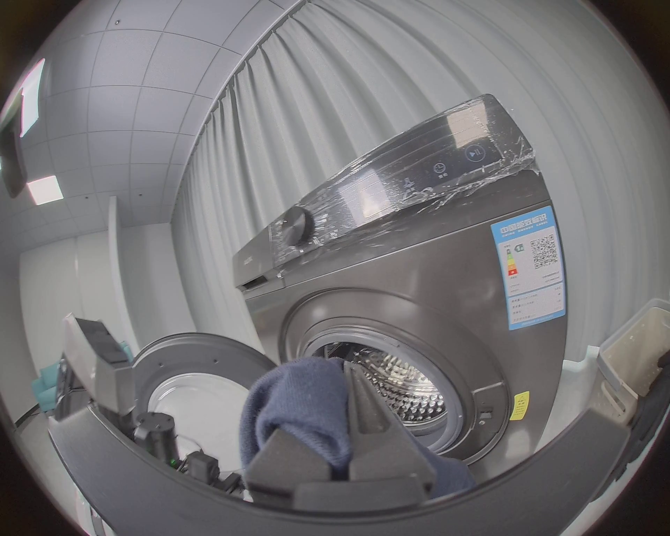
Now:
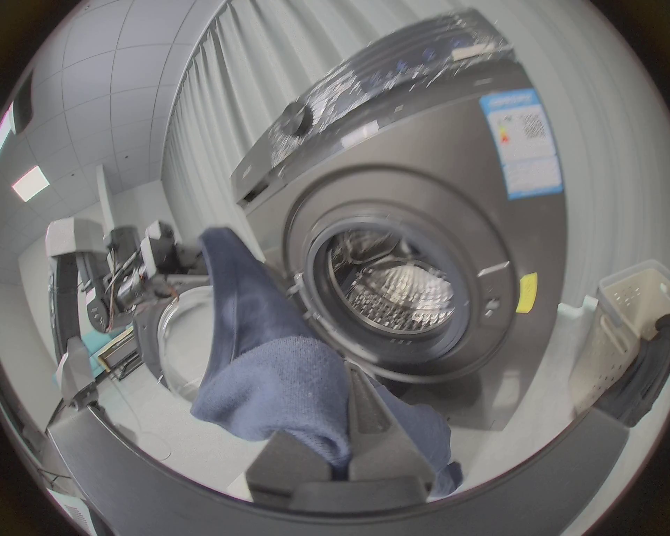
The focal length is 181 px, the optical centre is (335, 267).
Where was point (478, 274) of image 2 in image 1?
[473, 391]
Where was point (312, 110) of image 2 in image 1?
[314, 217]
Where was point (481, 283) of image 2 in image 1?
[475, 398]
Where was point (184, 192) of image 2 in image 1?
[191, 243]
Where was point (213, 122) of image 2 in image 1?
[225, 183]
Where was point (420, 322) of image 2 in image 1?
[418, 410]
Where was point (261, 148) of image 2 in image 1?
[263, 241]
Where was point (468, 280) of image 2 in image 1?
[462, 395]
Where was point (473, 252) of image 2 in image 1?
[468, 372]
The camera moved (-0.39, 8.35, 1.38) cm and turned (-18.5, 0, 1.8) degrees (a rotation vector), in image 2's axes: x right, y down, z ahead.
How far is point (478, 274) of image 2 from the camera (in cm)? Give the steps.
In image 1: (473, 391)
Lens distortion: too large to triangulate
Depth by eye ≈ 19.9 cm
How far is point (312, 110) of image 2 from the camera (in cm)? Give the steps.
In image 1: (314, 217)
Lens distortion: too large to triangulate
Depth by eye ≈ 20.9 cm
